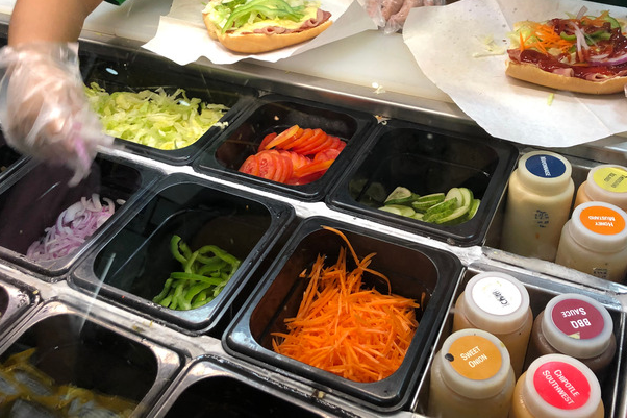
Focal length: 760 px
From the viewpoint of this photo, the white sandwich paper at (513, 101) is seventy-eight centimetres away.
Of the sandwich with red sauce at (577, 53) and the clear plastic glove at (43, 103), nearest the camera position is the clear plastic glove.
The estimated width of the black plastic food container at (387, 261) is fifteen centimetres.
